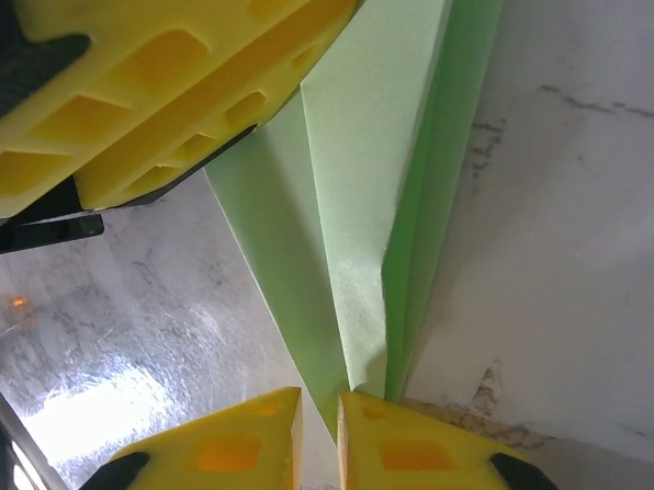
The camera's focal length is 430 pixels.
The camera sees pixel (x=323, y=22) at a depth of 2.7 inches.
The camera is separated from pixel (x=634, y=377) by 2.5 inches.
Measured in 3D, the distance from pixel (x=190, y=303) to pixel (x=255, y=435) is 2.5 inches.
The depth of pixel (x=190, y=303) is 4.9 inches.
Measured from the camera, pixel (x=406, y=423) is 2.9 inches away.
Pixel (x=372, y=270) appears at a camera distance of 3.3 inches.
